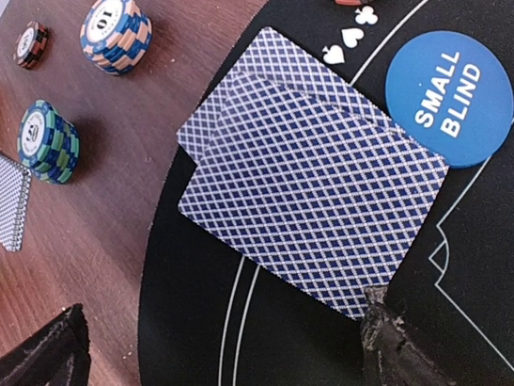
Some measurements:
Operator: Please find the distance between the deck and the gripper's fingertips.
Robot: 0.210 m
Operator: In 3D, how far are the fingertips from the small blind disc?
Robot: 0.106 m
